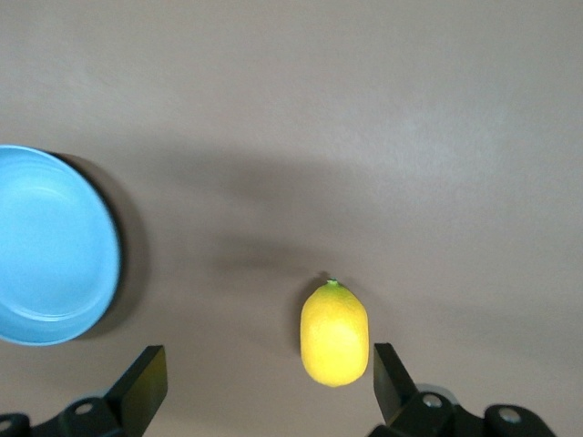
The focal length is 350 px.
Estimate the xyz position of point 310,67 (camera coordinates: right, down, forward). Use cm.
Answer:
(1.4, -13.3, 30.7)

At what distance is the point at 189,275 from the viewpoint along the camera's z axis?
35.0cm

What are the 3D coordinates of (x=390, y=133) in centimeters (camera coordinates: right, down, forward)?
(8.4, -7.6, 30.7)

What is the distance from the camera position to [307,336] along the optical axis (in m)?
0.289

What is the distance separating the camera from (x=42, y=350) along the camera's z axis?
38.5cm

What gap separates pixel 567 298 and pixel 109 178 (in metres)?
0.440

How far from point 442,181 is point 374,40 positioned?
13.4 centimetres

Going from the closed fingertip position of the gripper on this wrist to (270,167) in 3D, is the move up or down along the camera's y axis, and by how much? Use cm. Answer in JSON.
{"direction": "up", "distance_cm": 10.8}

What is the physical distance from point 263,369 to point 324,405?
0.072m

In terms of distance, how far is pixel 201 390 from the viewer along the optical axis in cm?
37.0

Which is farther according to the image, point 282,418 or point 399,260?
point 282,418

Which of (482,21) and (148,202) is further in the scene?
(148,202)

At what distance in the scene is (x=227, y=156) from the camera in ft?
1.073

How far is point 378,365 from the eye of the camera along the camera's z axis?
0.140 meters

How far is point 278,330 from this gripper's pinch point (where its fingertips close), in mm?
191

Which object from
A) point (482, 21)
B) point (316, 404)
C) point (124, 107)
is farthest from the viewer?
point (316, 404)

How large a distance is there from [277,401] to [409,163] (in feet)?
0.888

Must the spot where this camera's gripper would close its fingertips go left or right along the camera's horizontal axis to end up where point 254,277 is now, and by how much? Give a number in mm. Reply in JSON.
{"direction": "left", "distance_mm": 27}

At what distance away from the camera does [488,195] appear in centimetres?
30.6

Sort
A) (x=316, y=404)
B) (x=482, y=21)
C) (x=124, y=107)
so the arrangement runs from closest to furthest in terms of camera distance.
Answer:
1. (x=482, y=21)
2. (x=124, y=107)
3. (x=316, y=404)

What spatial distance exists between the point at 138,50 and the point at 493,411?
0.365 m

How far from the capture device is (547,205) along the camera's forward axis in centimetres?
30.1

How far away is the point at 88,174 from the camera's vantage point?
13.60 inches

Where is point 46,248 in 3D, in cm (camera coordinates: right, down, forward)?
(-25.0, 2.9, 35.3)

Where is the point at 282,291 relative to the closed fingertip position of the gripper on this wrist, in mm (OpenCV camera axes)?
(0, 10, 178)

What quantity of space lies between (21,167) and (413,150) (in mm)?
368

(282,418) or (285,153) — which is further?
(282,418)
